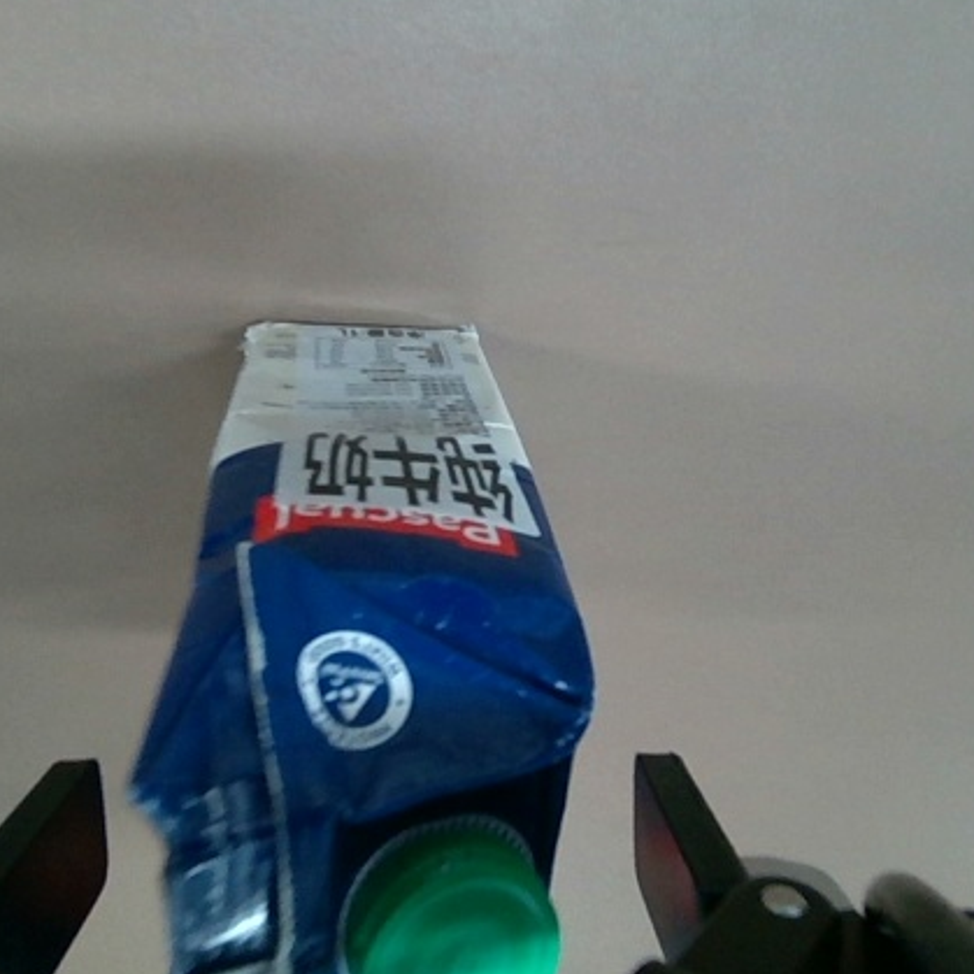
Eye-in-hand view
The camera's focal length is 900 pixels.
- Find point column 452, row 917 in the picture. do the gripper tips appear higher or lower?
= higher
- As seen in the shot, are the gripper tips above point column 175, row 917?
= yes
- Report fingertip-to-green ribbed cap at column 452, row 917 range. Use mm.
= 47
